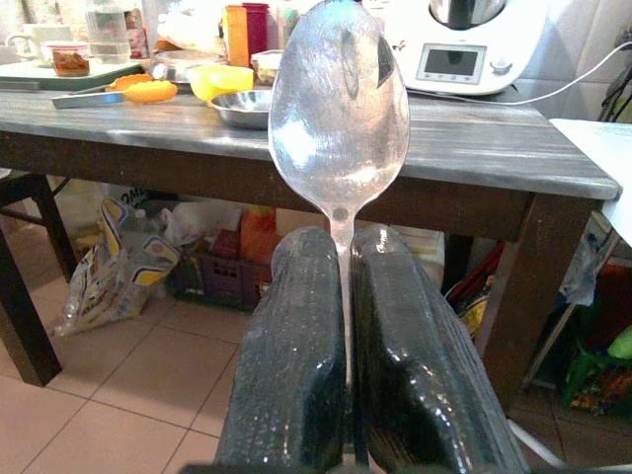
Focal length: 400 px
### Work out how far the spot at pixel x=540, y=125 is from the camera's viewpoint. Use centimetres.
Approximately 63.8 centimeters.

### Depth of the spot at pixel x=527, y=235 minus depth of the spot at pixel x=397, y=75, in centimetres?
Approximately 35.7 centimeters.

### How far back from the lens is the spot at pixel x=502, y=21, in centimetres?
Approximately 77.8 centimeters.

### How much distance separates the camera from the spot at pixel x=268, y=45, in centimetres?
Approximately 111.1 centimeters.

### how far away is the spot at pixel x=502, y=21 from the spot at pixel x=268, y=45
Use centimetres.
Approximately 60.6 centimeters.

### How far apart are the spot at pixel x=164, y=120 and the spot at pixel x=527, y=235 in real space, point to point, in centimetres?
Approximately 52.0 centimeters.

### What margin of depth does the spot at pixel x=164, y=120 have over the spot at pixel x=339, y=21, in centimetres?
Approximately 48.0 centimeters.

